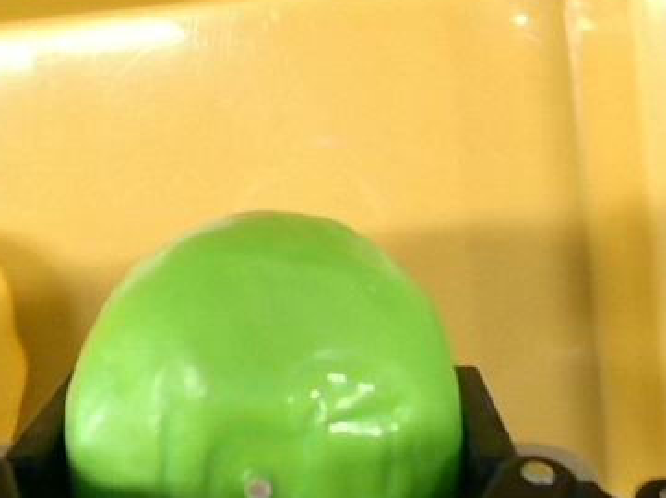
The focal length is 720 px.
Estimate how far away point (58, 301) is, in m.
0.240
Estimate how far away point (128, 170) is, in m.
0.237
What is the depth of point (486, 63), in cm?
23.4
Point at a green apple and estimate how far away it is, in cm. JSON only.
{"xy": [262, 421], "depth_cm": 11.7}
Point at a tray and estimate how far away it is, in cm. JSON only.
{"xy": [436, 61], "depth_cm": 23.4}
